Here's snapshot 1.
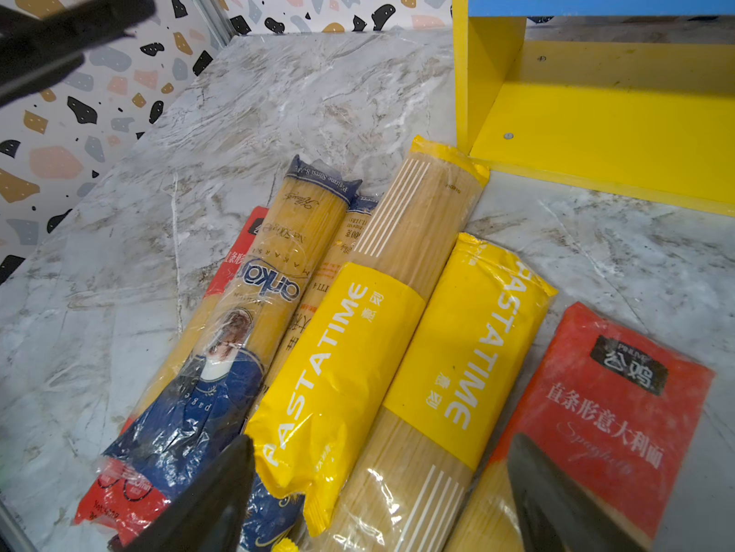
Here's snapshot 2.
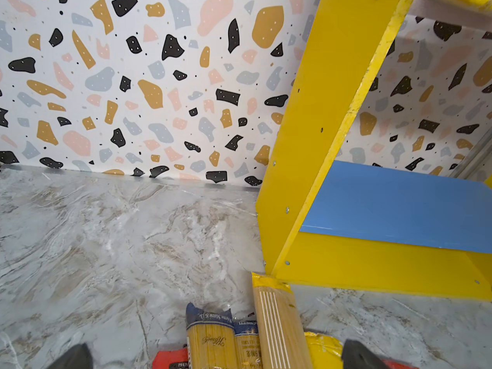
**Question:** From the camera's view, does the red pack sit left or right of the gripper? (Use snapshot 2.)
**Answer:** left

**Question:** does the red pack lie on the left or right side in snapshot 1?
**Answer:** right

